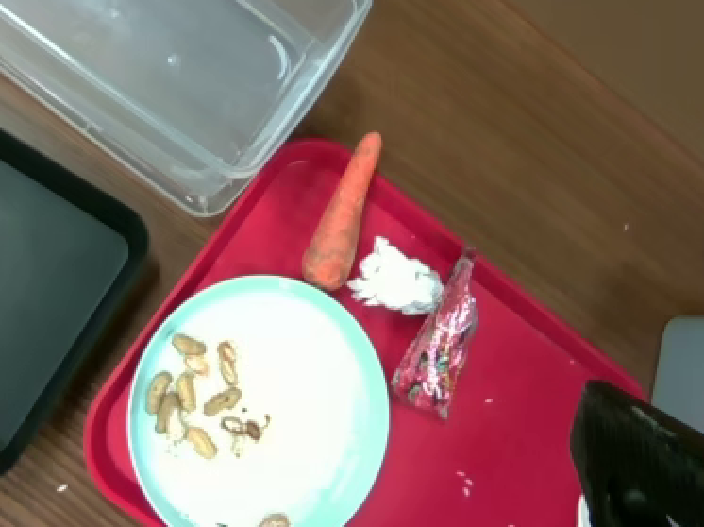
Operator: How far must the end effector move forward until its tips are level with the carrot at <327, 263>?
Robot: ~312mm
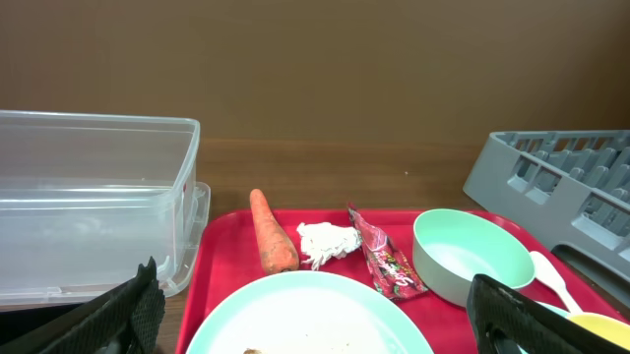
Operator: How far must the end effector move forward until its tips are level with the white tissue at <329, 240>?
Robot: ~204mm
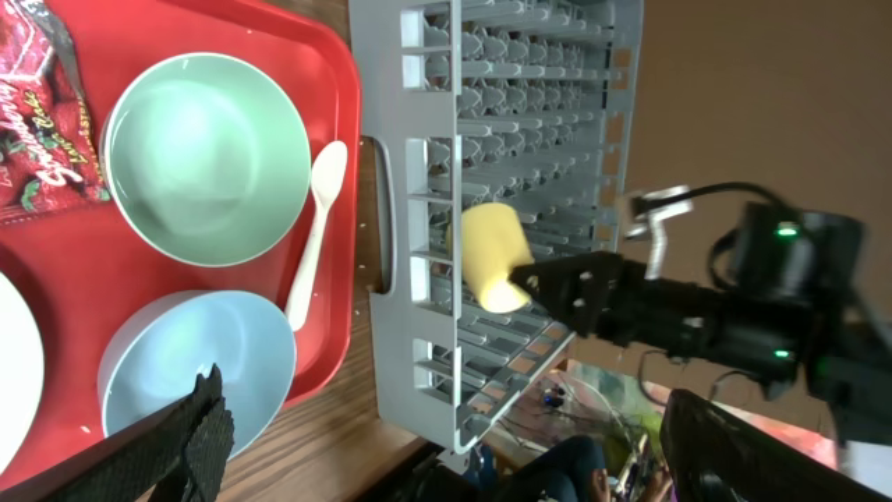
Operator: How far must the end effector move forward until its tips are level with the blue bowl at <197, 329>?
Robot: ~180mm
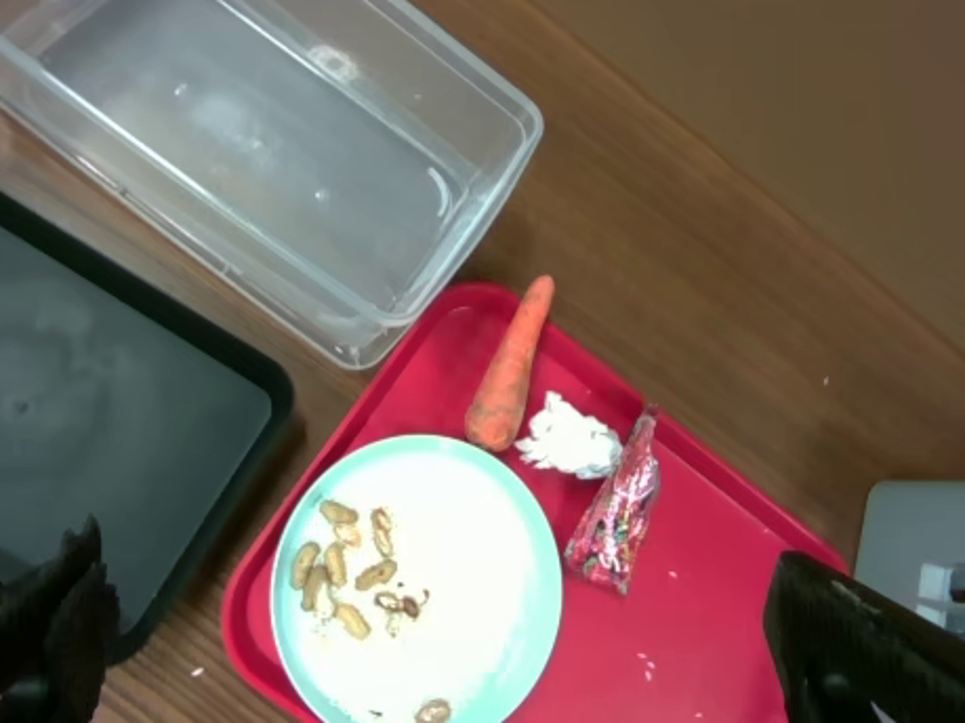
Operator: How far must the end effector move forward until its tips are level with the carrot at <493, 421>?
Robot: ~312mm
